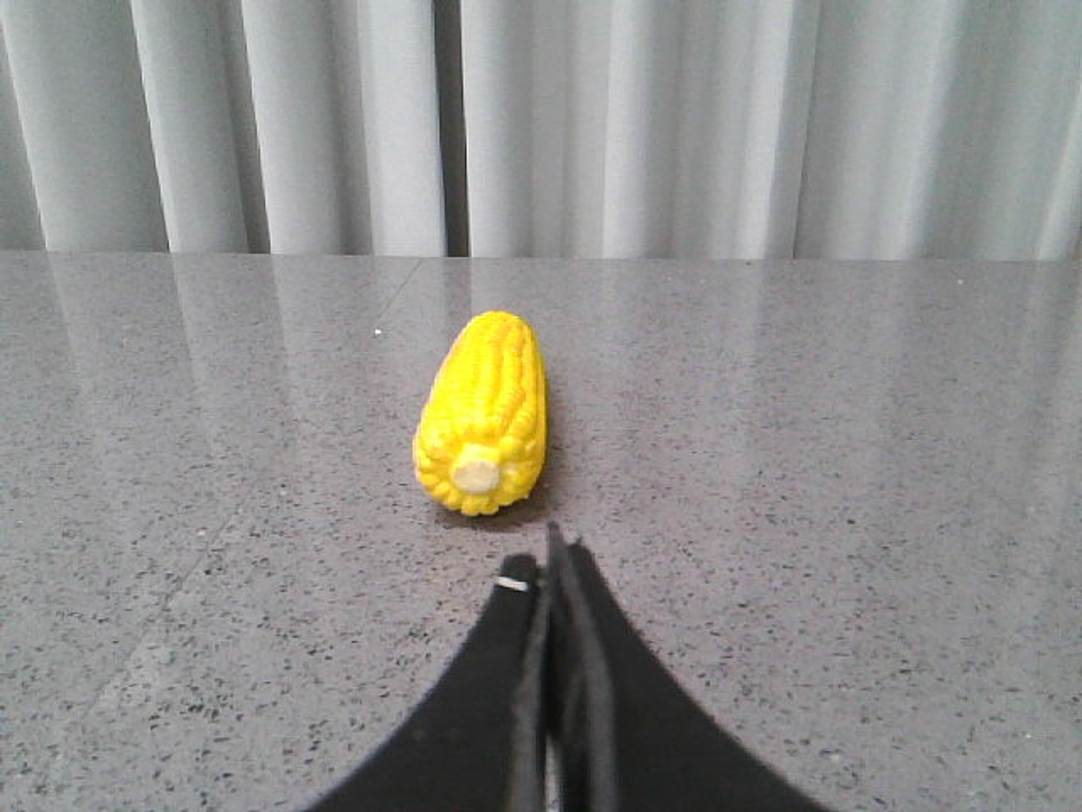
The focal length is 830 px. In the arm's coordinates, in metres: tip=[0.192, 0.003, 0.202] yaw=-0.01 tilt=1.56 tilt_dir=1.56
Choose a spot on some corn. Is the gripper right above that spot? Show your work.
Corn: at (486, 411)
Spot straight below the gripper: below the picture
Error right in the picture ≈ -0.026 m
Error up in the picture ≈ 0.183 m
Picture right, in the arm's axes = (cos(yaw), sin(yaw)) = (cos(-0.01), sin(-0.01)) = (1.000, -0.010)
Picture up, in the arm's axes = (-sin(yaw), cos(yaw)) = (0.010, 1.000)
Move = error right · picture right + error up · picture up = -0.026 · (1.000, -0.010) + 0.183 · (0.010, 1.000) = (-0.024, 0.183) m
Goal = tip + move = (0.192, 0.003) + (-0.024, 0.183) = (0.168, 0.186) m
Length of the move = √((-0.024)² + 0.183²) = 0.185 m
Lined up (within 0.02 m)? 0.185 ≥ 0.02, so no
